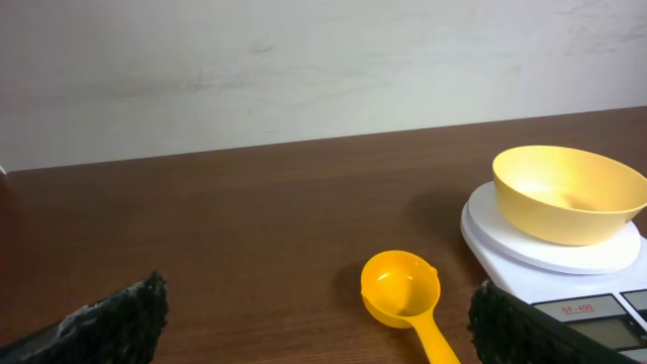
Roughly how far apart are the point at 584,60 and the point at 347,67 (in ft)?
1.421

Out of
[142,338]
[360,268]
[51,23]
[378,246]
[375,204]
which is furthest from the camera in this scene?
[51,23]

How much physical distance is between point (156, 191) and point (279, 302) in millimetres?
309

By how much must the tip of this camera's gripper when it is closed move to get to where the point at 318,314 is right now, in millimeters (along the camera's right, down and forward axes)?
(-4, 83, 194)

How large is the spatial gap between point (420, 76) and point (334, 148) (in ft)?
0.653

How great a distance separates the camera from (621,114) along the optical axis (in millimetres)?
617

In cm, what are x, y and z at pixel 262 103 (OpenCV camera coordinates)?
(-11.0, -14.0, 58.4)

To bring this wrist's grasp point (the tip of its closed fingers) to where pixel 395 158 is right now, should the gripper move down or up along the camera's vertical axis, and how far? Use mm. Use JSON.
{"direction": "up", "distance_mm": 73}

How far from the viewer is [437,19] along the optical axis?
0.538 metres

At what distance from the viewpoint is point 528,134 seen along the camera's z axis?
1.872ft

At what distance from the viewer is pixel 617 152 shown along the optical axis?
49.6 cm

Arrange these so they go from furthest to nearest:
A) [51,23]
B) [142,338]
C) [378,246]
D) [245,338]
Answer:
[51,23]
[378,246]
[245,338]
[142,338]

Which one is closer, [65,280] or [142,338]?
[142,338]

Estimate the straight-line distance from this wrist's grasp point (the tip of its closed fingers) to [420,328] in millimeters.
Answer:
180

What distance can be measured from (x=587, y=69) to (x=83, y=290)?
0.841 meters

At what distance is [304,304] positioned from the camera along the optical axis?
0.983 feet

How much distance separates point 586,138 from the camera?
0.544m

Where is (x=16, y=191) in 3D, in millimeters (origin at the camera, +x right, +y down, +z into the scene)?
(-507, 15, 536)

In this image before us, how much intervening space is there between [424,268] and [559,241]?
0.118 meters

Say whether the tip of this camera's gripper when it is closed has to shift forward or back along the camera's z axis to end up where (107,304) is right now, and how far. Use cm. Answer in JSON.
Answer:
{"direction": "back", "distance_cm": 2.2}

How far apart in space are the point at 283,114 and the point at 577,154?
1.434ft

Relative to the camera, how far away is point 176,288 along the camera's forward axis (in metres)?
0.328

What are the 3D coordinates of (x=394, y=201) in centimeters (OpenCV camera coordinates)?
(9.2, 2.5, 42.9)

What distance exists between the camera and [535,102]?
622 mm

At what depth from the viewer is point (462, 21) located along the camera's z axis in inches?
21.32

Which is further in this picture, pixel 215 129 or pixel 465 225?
pixel 215 129

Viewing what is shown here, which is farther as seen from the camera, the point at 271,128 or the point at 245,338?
the point at 271,128
